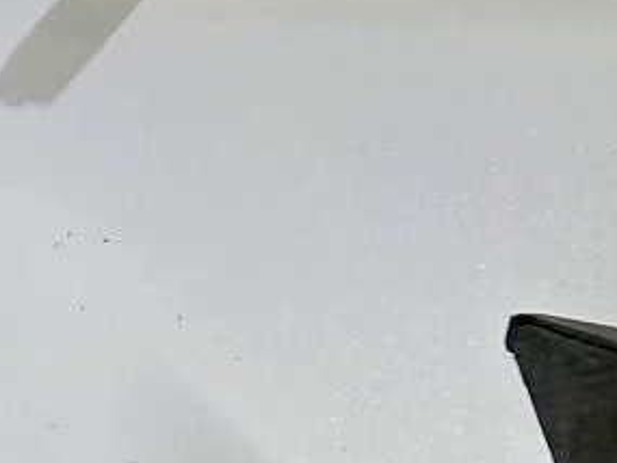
I want to know how far the table at <193, 342> is from the camera. Answer in a sentence.
Looking through the camera, the table at <193, 342> is about 13.9 cm away.
Where along the depth axis is the surface at <185, 427>, counting from the camera? Answer in a sentence.
The camera is separated from the surface at <185, 427> by 12.8 cm.
What distance is the surface at <5, 141> from the camera at? Answer in a sentence.
From the lens, the surface at <5, 141> is about 21.9 cm away.
Which is at a greater distance from the camera, the surface at <63, 306> or the surface at <102, 416>? Answer in a sentence.
In this photo, of the surface at <63, 306> and the surface at <102, 416>, the more distant one is the surface at <63, 306>.
Depth to the surface at <83, 459>, please. Answer in a sentence.
The surface at <83, 459> lies at roughly 13.5 cm from the camera.
